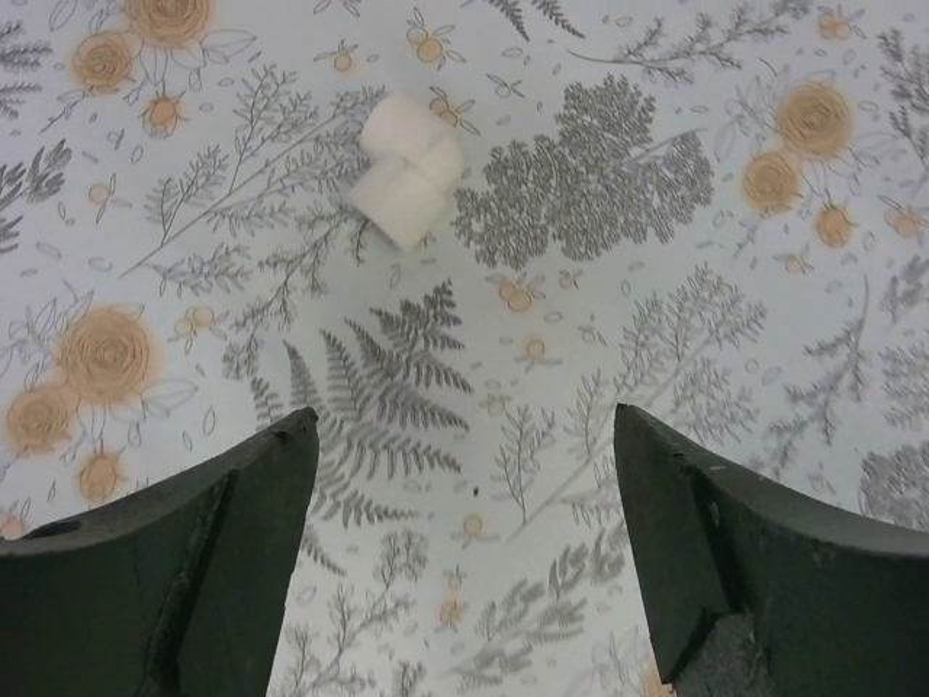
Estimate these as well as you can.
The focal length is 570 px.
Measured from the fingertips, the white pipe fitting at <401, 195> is 126 mm away.
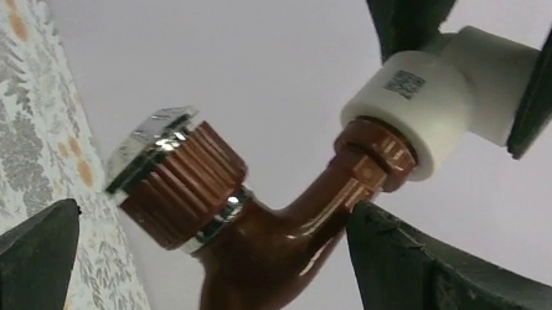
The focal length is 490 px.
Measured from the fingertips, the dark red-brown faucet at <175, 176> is 28 mm away.
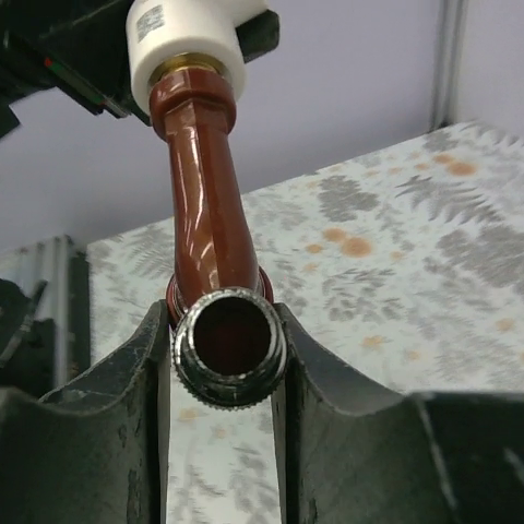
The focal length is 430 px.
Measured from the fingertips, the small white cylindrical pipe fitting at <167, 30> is 91 mm away.
